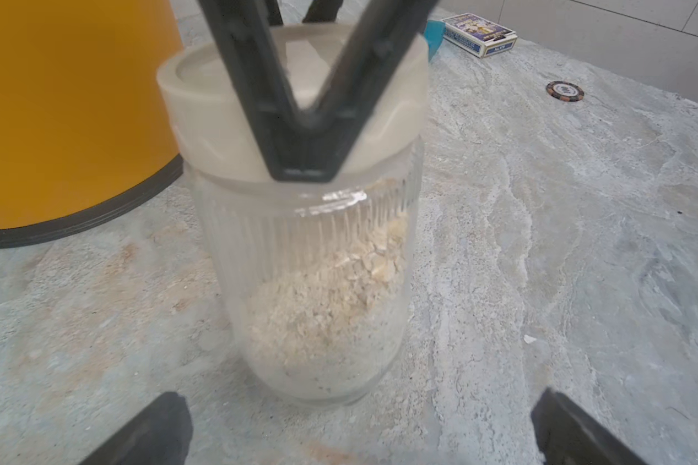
Would the test x < width / 2 evaluate to true for the orange bin at pixel <14, 27>?
Answer:
yes
Counting pixel columns from the left edge, does the poker chip at pixel <564, 91> come after the middle column?
Answer:
yes
